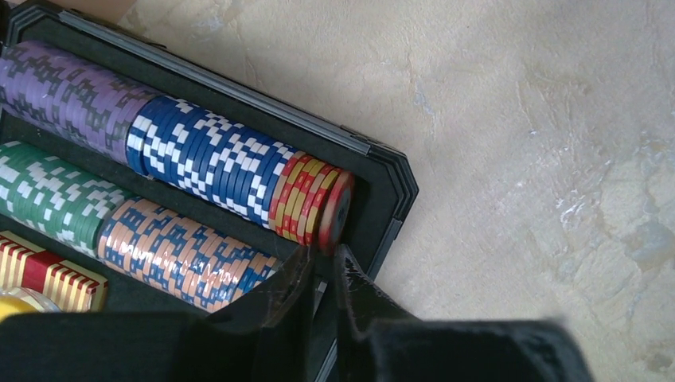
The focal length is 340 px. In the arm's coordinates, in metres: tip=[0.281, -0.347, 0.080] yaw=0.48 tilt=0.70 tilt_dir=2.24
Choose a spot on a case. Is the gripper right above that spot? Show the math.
Case: at (36, 20)
Spot straight below the gripper: (345, 220)
Offset right in the image ≈ -0.137 m
Offset up in the image ≈ 0.102 m
Image right, in the arm's axes = (cos(yaw), sin(yaw)) = (cos(0.48), sin(0.48)) = (0.887, 0.462)
Image up, in the arm's axes = (-sin(yaw), cos(yaw)) = (-0.462, 0.887)
Move = offset right × image right + offset up × image up = -0.137 × (0.887, 0.462) + 0.102 × (-0.462, 0.887) = (-0.169, 0.027) m
Target = tip + move = (0.281, -0.347) + (-0.169, 0.027) = (0.112, -0.320) m
Distance to move = √((-0.169)² + 0.027²) = 0.171 m
Lined up (within 0.02 m)? 0.171 ≥ 0.02, so no
